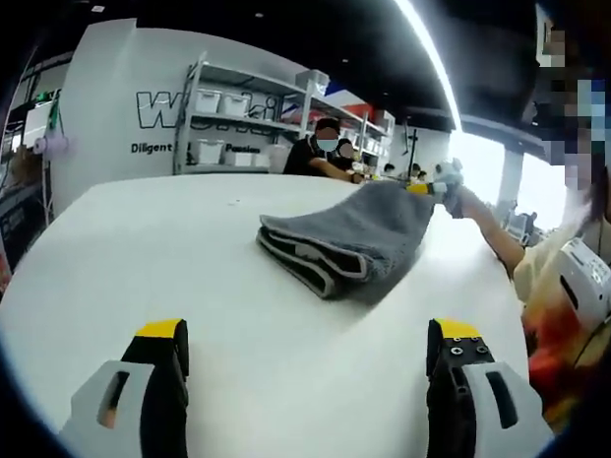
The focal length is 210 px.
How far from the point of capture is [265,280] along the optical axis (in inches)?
7.79

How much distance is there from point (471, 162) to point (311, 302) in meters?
6.017

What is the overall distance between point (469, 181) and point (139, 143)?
21.711 feet

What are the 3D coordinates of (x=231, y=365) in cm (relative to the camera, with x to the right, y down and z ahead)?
(-4.5, 8.3, 10.1)

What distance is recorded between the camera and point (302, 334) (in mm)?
138

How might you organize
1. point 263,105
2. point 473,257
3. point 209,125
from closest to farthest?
point 473,257 < point 209,125 < point 263,105

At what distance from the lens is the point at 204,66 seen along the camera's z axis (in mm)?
1435

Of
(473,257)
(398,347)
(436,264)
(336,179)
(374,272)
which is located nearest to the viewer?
(398,347)

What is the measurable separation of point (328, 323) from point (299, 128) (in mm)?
2737

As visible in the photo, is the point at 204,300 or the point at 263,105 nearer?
the point at 204,300

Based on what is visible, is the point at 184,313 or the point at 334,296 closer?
the point at 184,313

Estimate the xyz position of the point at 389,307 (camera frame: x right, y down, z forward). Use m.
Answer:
(0.080, 0.075, 0.178)

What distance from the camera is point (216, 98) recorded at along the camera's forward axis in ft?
5.495

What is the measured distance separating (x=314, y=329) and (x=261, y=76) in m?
2.637

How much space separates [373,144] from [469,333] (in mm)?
4517

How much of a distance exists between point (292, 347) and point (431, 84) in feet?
14.574

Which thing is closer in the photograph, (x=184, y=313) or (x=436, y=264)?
(x=184, y=313)

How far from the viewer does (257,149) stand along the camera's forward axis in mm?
2897

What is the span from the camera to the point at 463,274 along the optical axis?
0.259 metres

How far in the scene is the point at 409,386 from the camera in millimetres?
94

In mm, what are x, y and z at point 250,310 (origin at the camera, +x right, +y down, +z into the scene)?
(-44, 65, 153)

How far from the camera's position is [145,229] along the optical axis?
0.253 m

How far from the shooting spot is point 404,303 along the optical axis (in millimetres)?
185
